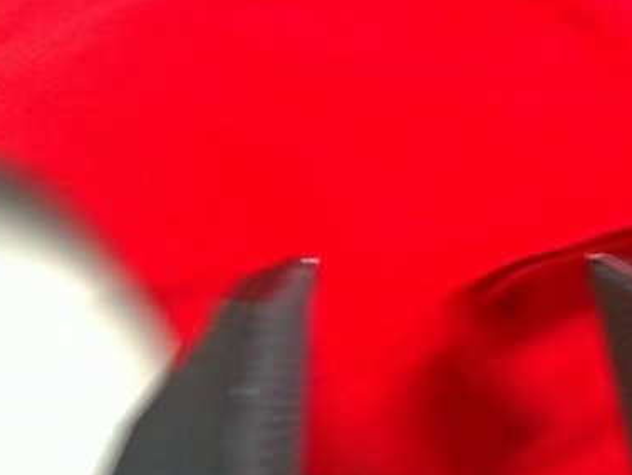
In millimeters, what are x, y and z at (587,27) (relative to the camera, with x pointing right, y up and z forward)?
(67, 52, 157)

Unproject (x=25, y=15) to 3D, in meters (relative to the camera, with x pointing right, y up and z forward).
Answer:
(-0.068, 0.052, 0.161)

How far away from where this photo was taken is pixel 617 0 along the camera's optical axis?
0.16 m

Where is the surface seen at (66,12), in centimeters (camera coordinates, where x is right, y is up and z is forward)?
(-5.9, 5.3, 16.1)

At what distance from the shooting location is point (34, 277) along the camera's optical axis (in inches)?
5.20

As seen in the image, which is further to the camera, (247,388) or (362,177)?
(362,177)

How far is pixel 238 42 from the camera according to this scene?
0.511 feet

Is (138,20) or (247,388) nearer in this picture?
(247,388)

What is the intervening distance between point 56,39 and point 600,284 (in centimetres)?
12.9

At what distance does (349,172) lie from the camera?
0.14 m

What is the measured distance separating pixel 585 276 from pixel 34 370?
3.87 inches

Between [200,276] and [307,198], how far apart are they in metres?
0.03

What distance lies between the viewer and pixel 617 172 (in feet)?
0.45

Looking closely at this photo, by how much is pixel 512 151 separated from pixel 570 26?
4.2cm

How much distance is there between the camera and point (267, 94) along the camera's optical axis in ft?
0.49

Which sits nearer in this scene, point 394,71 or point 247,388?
point 247,388

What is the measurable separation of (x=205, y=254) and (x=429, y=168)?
0.165 feet

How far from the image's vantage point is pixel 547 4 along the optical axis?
161 millimetres

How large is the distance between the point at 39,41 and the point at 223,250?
0.243ft

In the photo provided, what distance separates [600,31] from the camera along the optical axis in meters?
0.16

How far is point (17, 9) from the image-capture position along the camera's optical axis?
0.532ft
